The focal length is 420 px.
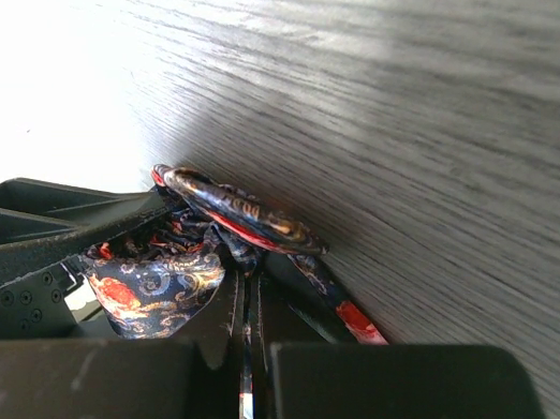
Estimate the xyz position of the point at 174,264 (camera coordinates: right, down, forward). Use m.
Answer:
(-0.034, 0.018, 0.133)

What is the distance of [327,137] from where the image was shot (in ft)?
0.246

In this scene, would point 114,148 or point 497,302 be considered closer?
point 497,302

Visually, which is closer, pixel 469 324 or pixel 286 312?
pixel 469 324

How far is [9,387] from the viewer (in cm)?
3.0

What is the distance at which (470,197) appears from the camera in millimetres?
58

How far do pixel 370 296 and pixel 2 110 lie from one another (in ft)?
2.581

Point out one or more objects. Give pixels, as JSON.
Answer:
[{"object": "tie", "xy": [237, 209]}]

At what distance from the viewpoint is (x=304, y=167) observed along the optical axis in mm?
87

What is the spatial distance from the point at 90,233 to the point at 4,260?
0.027m

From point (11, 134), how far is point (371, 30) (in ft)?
2.697

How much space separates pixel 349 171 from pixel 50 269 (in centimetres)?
17.0

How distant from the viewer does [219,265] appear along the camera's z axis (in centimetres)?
13.2

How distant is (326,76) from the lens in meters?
0.066

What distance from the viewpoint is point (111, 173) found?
0.301 meters

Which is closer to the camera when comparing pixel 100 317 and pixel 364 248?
pixel 364 248

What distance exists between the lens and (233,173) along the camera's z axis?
118 mm

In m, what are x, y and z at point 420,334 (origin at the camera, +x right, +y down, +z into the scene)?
(0.031, 0.028, 0.093)
